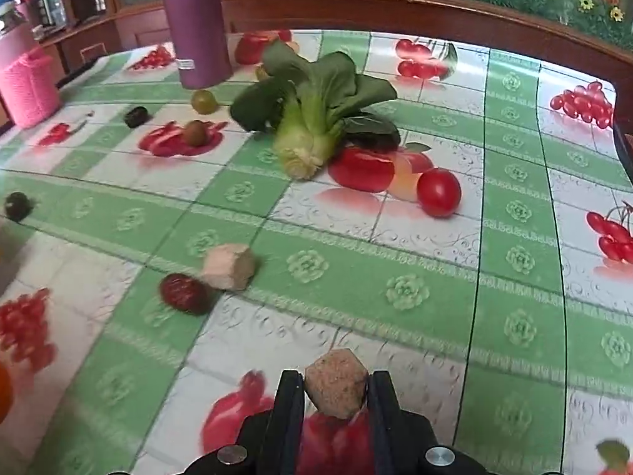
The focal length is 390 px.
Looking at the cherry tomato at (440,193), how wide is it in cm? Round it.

Approx. 3 centimetres

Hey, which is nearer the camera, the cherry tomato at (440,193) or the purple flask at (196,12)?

The cherry tomato

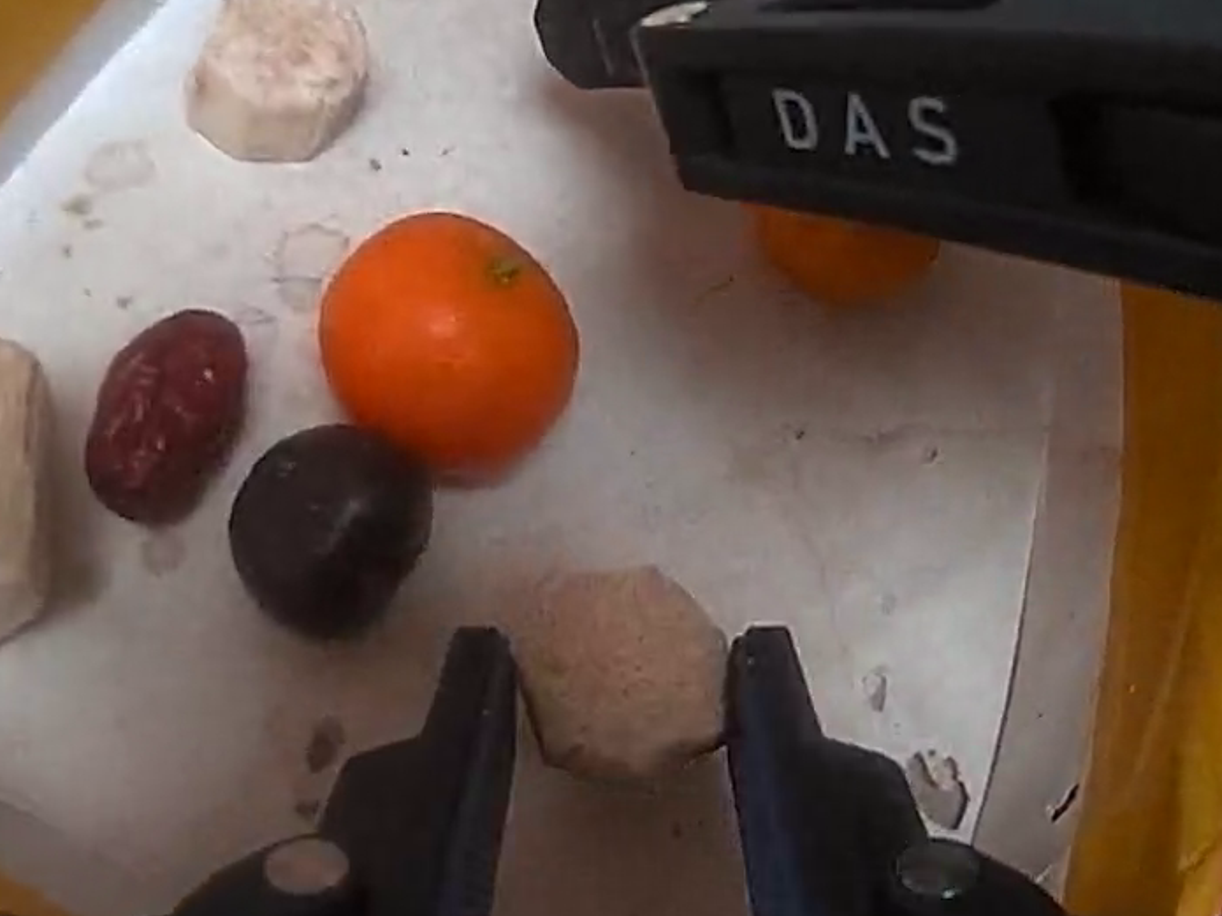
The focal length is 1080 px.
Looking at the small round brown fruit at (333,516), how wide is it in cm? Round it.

Approx. 2 centimetres

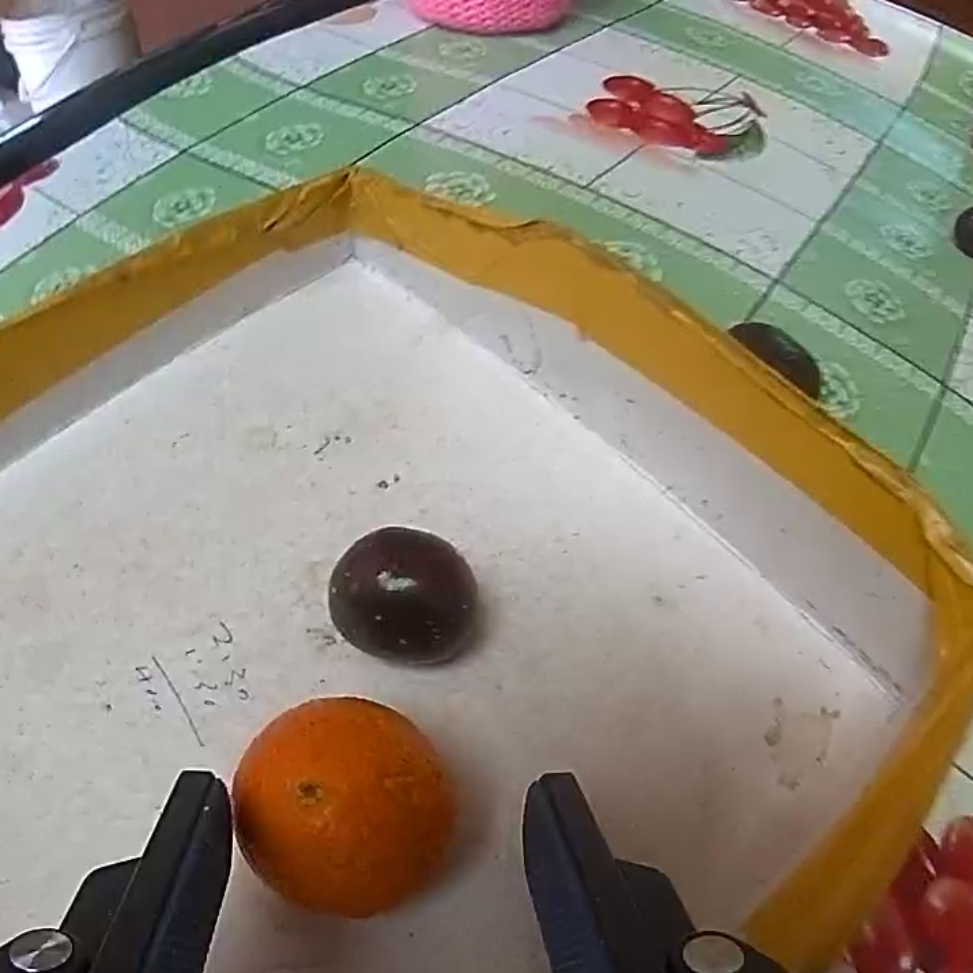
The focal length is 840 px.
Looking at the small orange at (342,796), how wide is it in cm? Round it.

Approx. 3 centimetres

